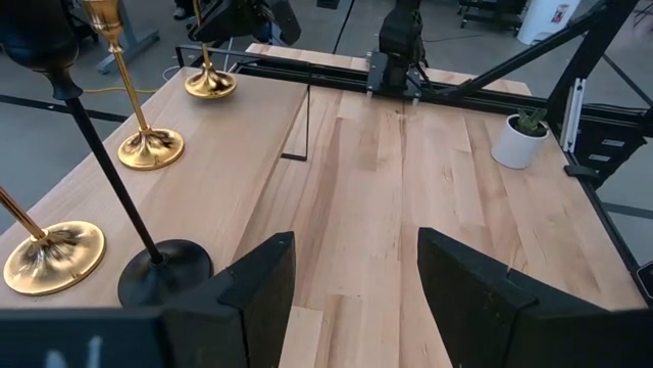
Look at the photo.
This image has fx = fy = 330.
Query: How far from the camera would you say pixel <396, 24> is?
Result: Approx. 67.3 cm.
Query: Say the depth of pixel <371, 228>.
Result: Approx. 50.2 cm.
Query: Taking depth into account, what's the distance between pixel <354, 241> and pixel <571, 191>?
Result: Approx. 42.6 cm.
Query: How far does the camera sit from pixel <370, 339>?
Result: Approx. 38.6 cm.
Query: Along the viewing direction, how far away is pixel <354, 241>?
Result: Approx. 48.2 cm.
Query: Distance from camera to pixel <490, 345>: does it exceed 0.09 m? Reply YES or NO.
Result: NO.
